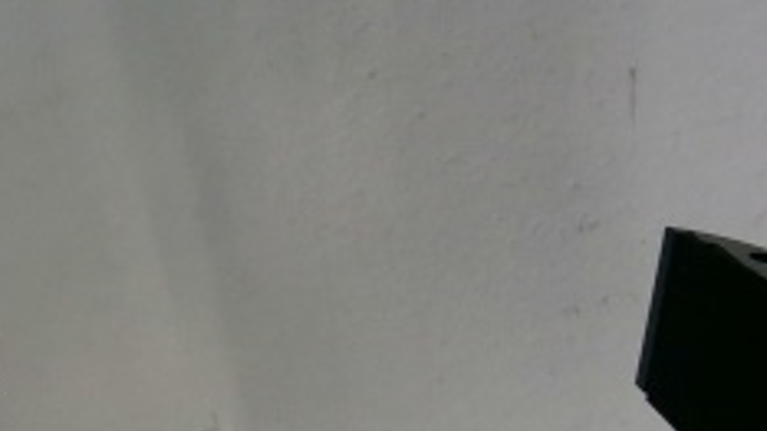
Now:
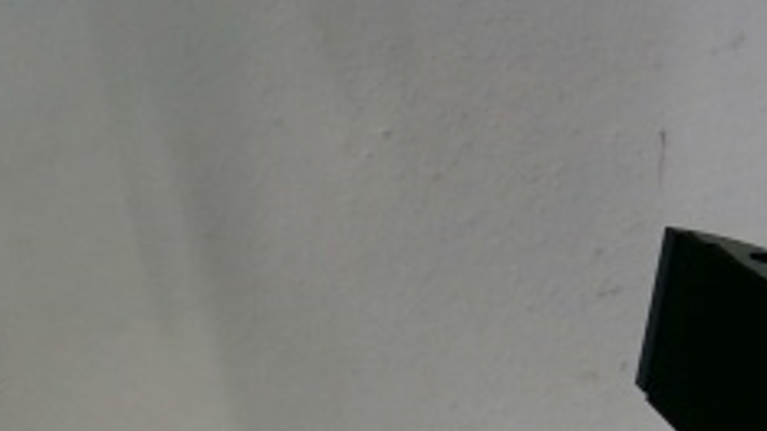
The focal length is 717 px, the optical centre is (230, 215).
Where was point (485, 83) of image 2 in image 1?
[463, 23]
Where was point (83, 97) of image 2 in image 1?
[85, 41]
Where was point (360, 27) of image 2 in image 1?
out of view
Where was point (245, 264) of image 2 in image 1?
[241, 204]
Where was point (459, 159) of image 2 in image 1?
[441, 97]
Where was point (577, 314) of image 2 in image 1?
[559, 249]
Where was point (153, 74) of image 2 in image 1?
[150, 18]
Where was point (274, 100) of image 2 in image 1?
[265, 42]
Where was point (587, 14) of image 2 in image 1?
out of view
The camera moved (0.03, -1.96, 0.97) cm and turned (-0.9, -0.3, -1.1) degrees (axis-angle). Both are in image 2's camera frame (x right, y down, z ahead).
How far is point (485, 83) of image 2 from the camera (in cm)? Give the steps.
In image 1: (463, 23)
Lens distortion: small
Corrected for the turn = (463, 23) rotated by (0.9, 0.3, 1.1) degrees = (472, 15)
Parallax in y = 15 - 83 = -68 px
Pixels from centre = 15 - 215 = -200 px
Depth = (focal length · move down - pixels from centre · move ahead) / parallax = (717 · (-1.96) - (-200) · 0.97) / (-68) = (-1405.32 - (-194)) / (-68) = -1211.32 / (-68) = 17.8 cm
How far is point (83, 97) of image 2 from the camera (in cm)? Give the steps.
In image 1: (85, 41)
Lens distortion: small
Corrected for the turn = (85, 41) rotated by (0.9, 0.3, 1.1) degrees = (92, 26)
Parallax in y = 26 - 97 = -71 px
Pixels from centre = 26 - 215 = -189 px
Depth = (focal length · move down - pixels from centre · move ahead) / parallax = (717 · (-1.96) - (-189) · 0.97) / (-71) = (-1405.32 - (-183.33)) / (-71) = -1221.99 / (-71) = 17.2 cm
